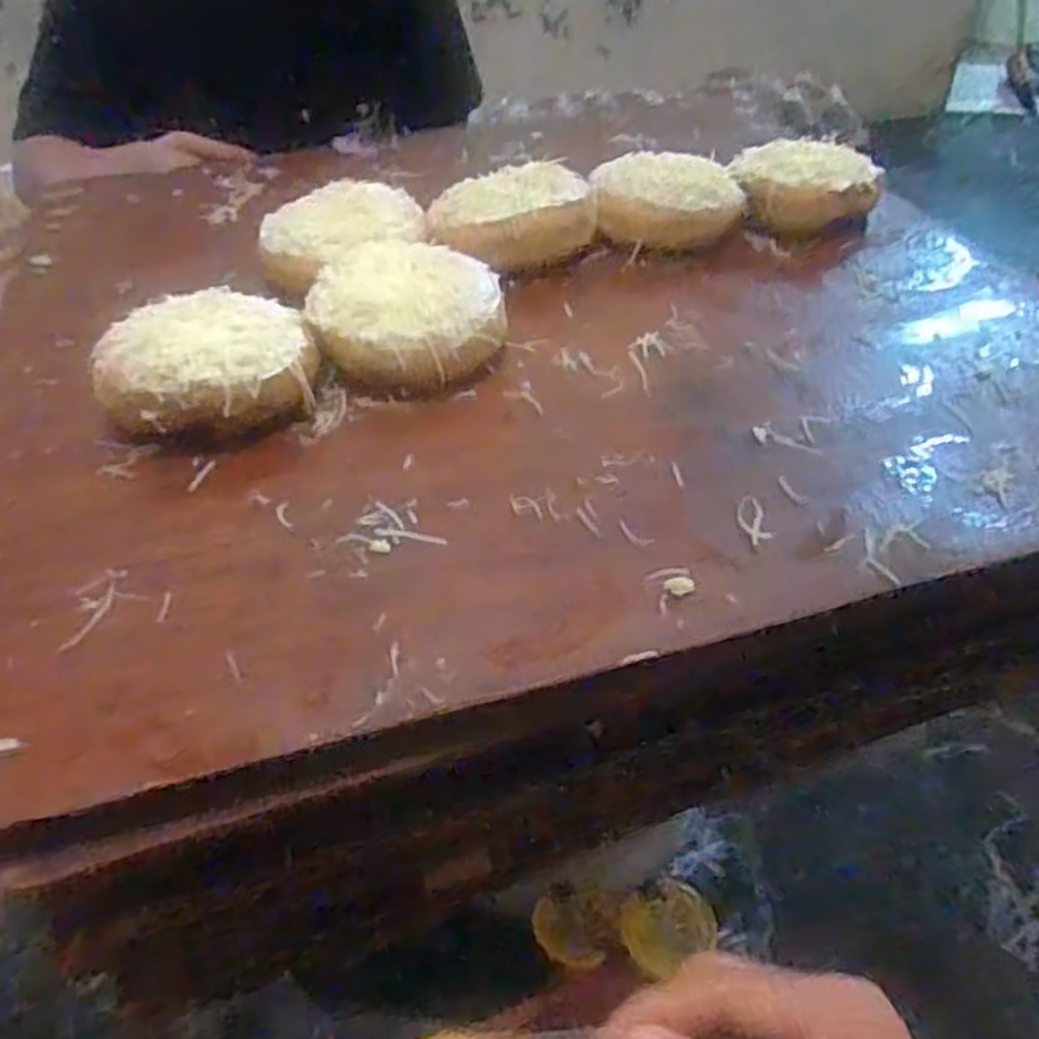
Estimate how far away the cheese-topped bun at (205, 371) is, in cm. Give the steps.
Opposite edges: (90, 375), (320, 353)
Physical size ≈ 11.0 cm
Size in pixels = sqrt((320 - 90)^2 + (375 - 353)^2) = 231 px
Focal length ≈ 890 px
Distance = focal length * physical size / size in pixels = 890 * 11.0 / 231 = 42.4 cm
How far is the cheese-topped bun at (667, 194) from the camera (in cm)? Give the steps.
Opposite edges: (594, 200), (746, 200)
Physical size ≈ 9.5 cm
Size in pixels = 746 - 594 = 152 px
Distance = focal length * physical size / size in pixels = 890 * 9.5 / 152 = 55.6 cm
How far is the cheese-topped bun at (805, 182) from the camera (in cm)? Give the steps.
Opposite edges: (728, 170), (883, 170)
Physical size ≈ 10.0 cm
Size in pixels = 883 - 728 = 155 px
Distance = focal length * physical size / size in pixels = 890 * 10.0 / 155 = 57.4 cm
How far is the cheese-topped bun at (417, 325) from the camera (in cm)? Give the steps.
Opposite edges: (303, 315), (506, 315)
Physical size ≈ 10.4 cm
Size in pixels = 506 - 303 = 203 px
Distance = focal length * physical size / size in pixels = 890 * 10.4 / 203 = 45.6 cm
